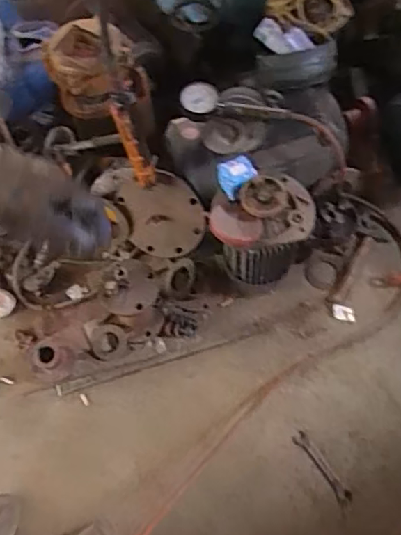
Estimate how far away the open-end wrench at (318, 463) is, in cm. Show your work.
Opposite edges: (296, 432), (350, 503)
Actual size across the view: about 21.0 cm
Size in the image = sqrt((350 - 296)^2 + (503 - 432)^2) = 89 px
Focal length: about 540 px
Depth = focal length * actual size / size in the image = 540 * 21.0 / 89 = 127.4 cm
